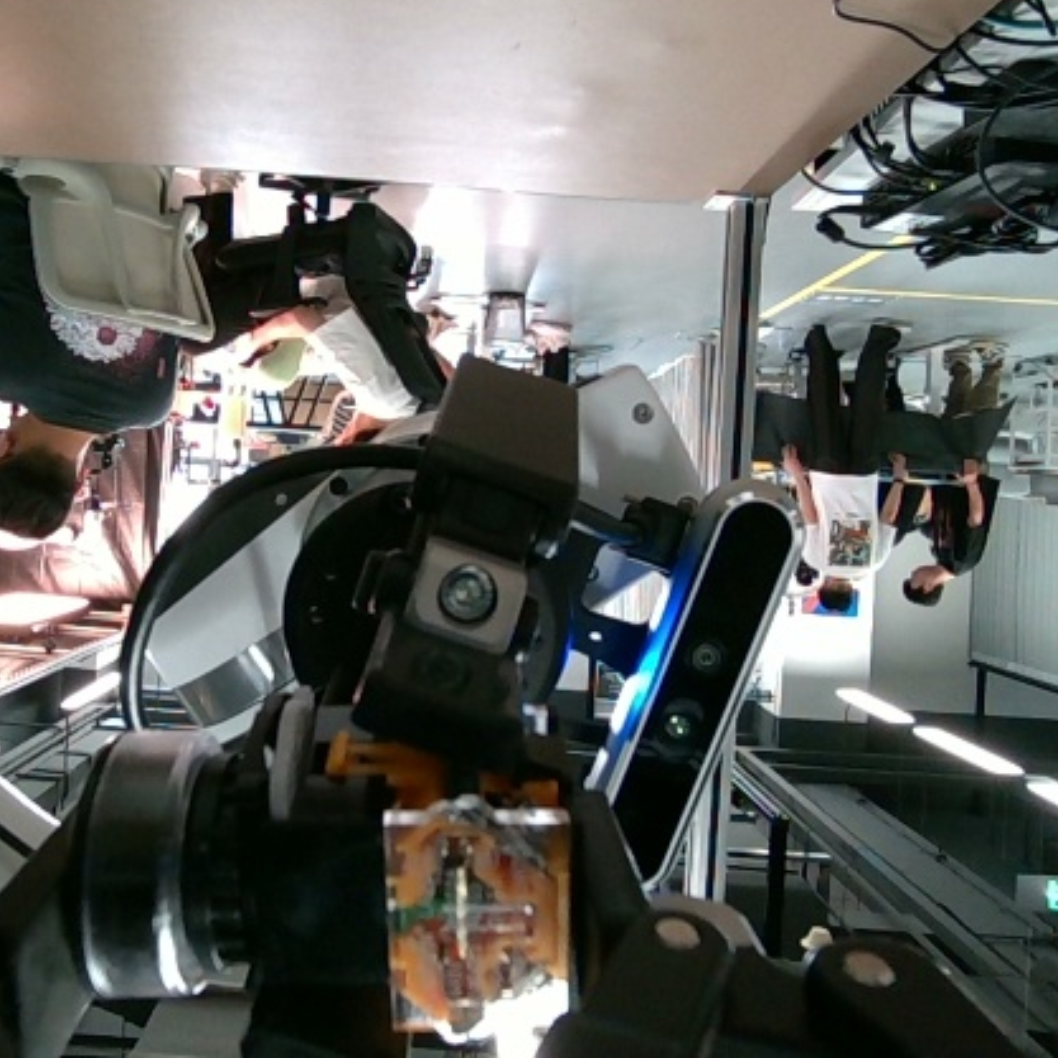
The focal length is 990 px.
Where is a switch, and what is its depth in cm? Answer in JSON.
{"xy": [478, 929], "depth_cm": 12.7}
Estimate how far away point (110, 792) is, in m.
0.132
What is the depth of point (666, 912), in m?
0.113
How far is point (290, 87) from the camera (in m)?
1.008
